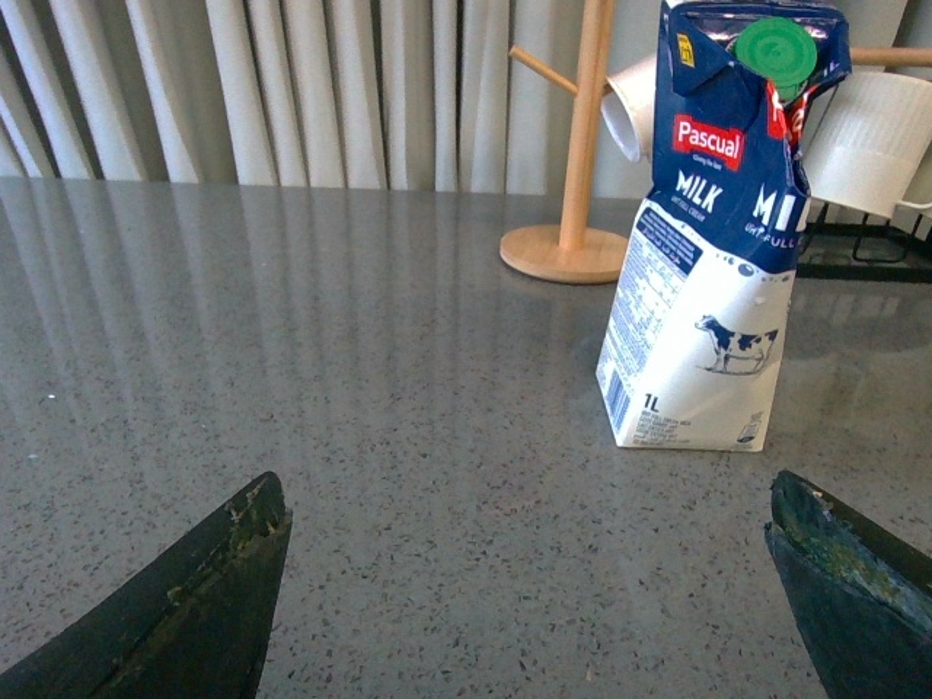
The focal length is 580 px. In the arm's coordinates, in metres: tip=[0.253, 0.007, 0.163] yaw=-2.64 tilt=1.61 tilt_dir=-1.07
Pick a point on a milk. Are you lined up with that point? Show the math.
Milk: pixel (714, 248)
Going straight down, the gripper lands: below the image
Error right in the image: about 0.093 m
Error up in the image: about 0.152 m
Image right, in the arm's axes = (cos(yaw), sin(yaw)) = (cos(-2.64), sin(-2.64)) = (-0.877, -0.481)
Image up, in the arm's axes = (-sin(yaw), cos(yaw)) = (0.481, -0.877)
Move = error right * image right + error up * image up = 0.093 * (-0.877, -0.481) + 0.152 * (0.481, -0.877) = (-0.008, -0.178) m
Goal = tip + move = (0.253, 0.007) + (-0.008, -0.178) = (0.245, -0.171) m
Length of the move = sqrt((-0.008)^2 + (-0.178)^2) = 0.178 m
Lined up (within 0.02 m)? 0.178 >= 0.02, so no
